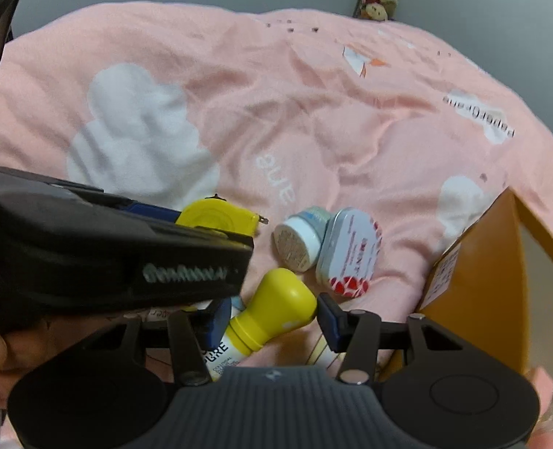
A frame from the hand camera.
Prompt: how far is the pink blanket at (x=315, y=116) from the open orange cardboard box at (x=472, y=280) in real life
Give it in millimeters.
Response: 204 mm

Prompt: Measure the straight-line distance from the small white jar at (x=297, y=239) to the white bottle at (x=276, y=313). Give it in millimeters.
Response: 69 mm

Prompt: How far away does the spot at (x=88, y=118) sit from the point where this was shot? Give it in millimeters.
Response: 141 mm

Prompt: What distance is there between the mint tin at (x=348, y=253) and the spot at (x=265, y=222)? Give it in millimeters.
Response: 64 mm

